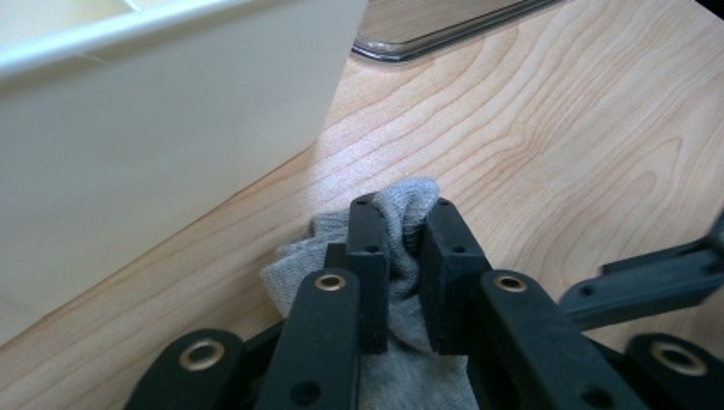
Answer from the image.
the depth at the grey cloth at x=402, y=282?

Estimated at 10 cm.

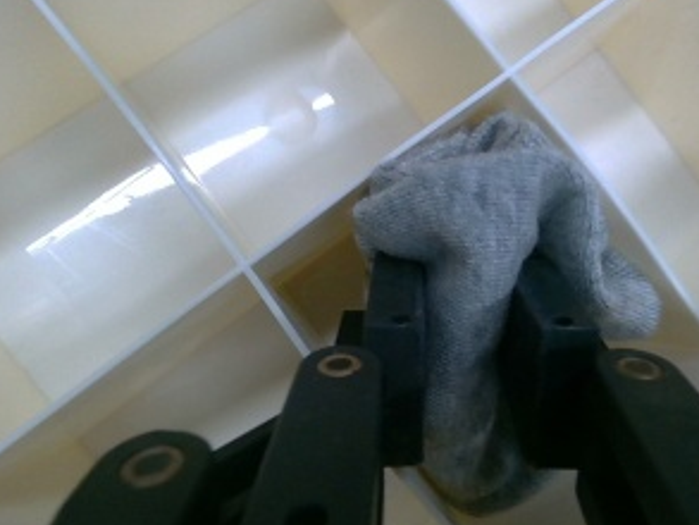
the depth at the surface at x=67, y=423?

Estimated at 10 cm.

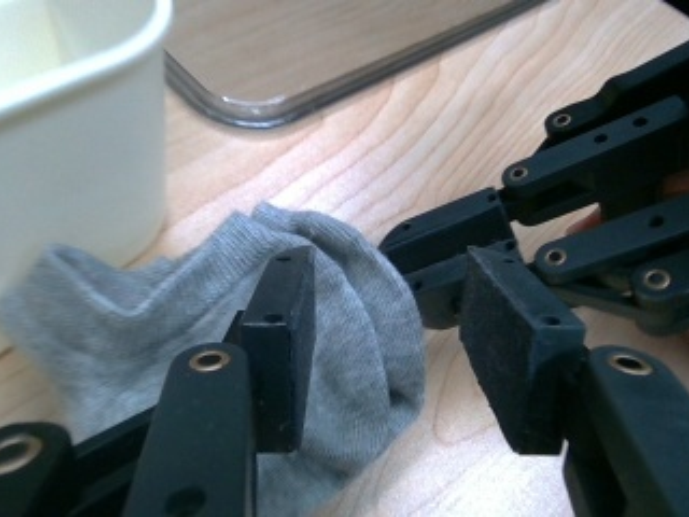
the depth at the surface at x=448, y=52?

Estimated at 26 cm.

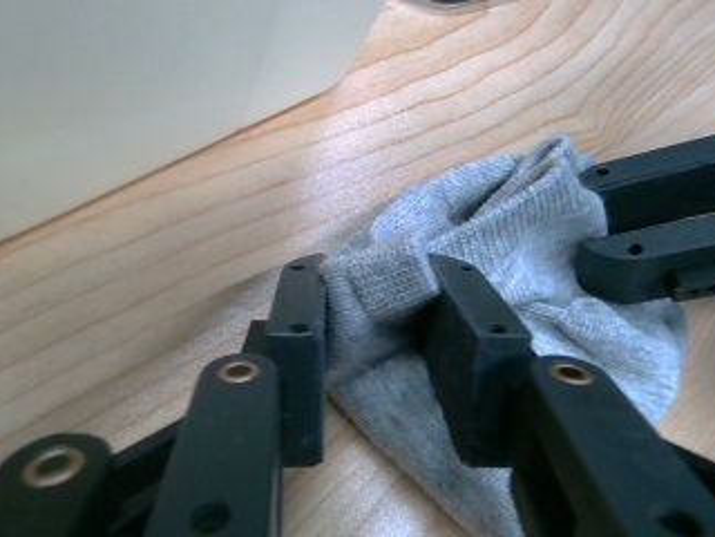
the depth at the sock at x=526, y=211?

Estimated at 10 cm.

